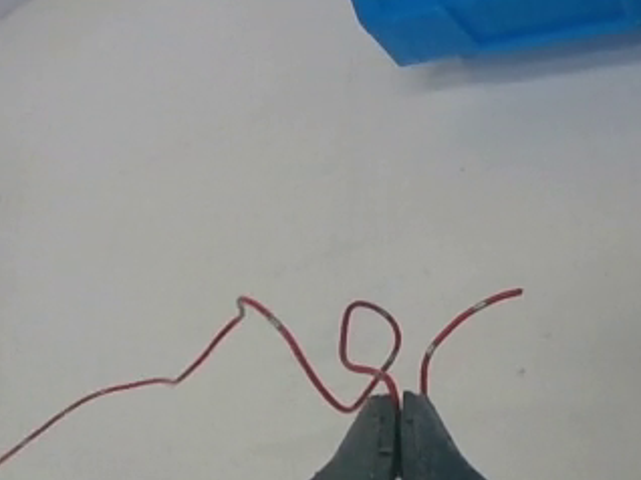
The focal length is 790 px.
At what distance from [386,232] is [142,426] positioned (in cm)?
16.2

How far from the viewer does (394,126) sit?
1.256 ft

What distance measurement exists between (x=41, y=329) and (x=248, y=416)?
20.3 centimetres

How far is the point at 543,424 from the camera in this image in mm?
266

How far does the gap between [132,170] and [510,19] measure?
28.5cm

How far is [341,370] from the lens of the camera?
336mm

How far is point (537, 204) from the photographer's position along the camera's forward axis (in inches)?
12.20

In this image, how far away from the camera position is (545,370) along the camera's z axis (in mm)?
275

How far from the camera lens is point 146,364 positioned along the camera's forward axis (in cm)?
42.3

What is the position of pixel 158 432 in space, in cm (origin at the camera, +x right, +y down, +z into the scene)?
(-8.0, 9.6, 39.4)

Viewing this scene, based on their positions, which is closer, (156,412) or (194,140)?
(156,412)

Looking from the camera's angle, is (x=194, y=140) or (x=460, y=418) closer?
(x=460, y=418)

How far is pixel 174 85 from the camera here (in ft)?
1.745

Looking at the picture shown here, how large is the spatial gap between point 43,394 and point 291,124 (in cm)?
21.5

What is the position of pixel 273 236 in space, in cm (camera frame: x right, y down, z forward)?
(-2.3, -0.1, 40.4)

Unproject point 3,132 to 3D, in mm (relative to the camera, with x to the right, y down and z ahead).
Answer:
(-253, -84, 671)

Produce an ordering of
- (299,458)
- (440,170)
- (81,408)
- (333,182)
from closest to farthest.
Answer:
(299,458) < (440,170) < (333,182) < (81,408)

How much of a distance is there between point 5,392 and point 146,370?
131 mm

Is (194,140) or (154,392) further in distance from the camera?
(194,140)

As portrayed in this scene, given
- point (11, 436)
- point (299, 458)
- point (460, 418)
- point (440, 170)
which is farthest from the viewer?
point (11, 436)

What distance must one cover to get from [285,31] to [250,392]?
22.3cm

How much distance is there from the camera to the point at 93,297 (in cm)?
48.4

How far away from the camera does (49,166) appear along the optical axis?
23.37 inches
